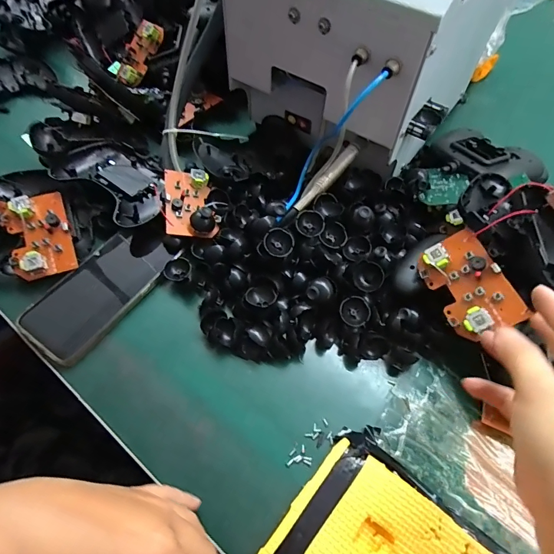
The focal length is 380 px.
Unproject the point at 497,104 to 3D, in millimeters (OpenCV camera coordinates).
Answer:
(341, -268, 583)

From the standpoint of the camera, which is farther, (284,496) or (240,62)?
(240,62)

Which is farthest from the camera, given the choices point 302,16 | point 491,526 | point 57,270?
point 57,270

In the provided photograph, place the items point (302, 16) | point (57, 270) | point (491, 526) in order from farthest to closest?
point (57, 270)
point (302, 16)
point (491, 526)

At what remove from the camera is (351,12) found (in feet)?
1.025

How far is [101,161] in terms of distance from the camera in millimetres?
438

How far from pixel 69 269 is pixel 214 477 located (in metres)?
0.249

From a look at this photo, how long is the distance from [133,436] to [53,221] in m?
0.238

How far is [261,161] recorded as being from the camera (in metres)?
0.469

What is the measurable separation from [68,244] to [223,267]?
0.552 ft

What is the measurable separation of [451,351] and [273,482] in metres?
0.199

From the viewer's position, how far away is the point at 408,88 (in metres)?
0.325

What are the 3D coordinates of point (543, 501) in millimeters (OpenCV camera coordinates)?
(133, 112, 188)

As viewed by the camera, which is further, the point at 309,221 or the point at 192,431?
the point at 309,221

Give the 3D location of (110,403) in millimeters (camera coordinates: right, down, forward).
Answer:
(-144, 109, 325)

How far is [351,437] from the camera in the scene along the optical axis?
31.1 cm

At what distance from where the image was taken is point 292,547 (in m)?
0.262

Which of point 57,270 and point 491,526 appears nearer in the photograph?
point 491,526

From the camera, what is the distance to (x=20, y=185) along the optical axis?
1.354ft

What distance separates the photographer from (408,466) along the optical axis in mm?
308

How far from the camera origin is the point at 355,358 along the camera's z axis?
34.8 centimetres

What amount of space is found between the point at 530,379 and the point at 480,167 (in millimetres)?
312

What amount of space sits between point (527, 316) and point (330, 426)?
7.21 inches
